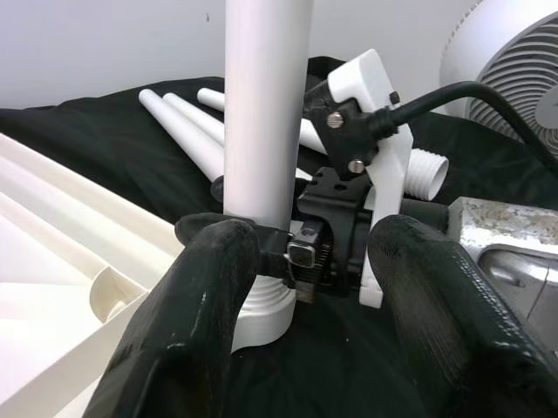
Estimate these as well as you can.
Operator: Which of these two is further from the camera: the spot at (353, 133), the white fan near (506, 52)?
Robot: Seen from the camera, of the spot at (353, 133) and the white fan near (506, 52) the further one is the white fan near (506, 52).
Operator: Compute the depth of the spot at (532, 293) in camera coordinates.
Robot: The distance between the lens and the spot at (532, 293) is 13.5 cm.
Operator: Could you estimate how far the spot at (349, 234) is from the camera?
Robot: The spot at (349, 234) appears at a camera distance of 16.4 cm.
Operator: Which is at less depth: the spot at (23, 160) or the spot at (134, 258)?
Robot: When the spot at (23, 160) and the spot at (134, 258) are compared by distance to the camera, the closer is the spot at (134, 258).
Operator: If you measured from the camera, would the spot at (159, 166) or the spot at (444, 243) be closer?
Robot: The nearer to the camera, of the spot at (159, 166) and the spot at (444, 243), is the spot at (444, 243).
